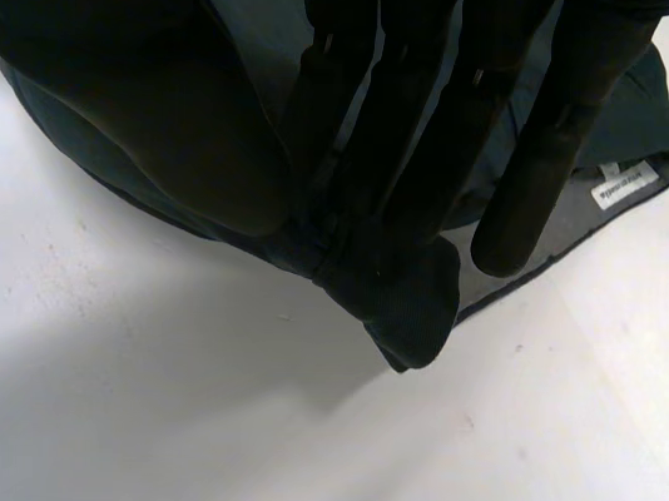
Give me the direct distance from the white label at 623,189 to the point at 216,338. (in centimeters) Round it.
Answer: approximately 32 centimetres
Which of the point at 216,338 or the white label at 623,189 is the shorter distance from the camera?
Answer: the point at 216,338
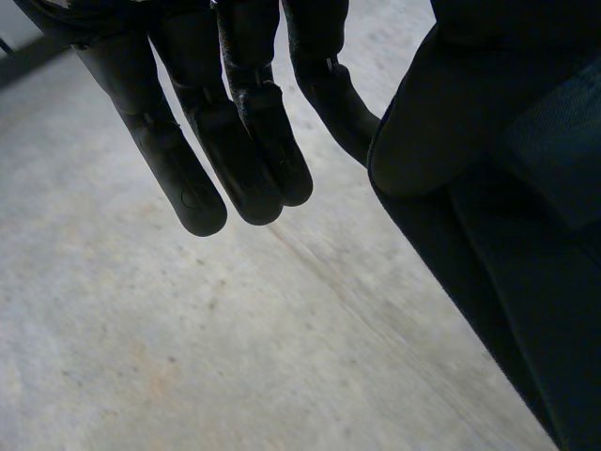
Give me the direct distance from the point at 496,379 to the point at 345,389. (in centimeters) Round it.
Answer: approximately 20 centimetres
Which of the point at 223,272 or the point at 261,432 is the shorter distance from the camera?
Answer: the point at 261,432
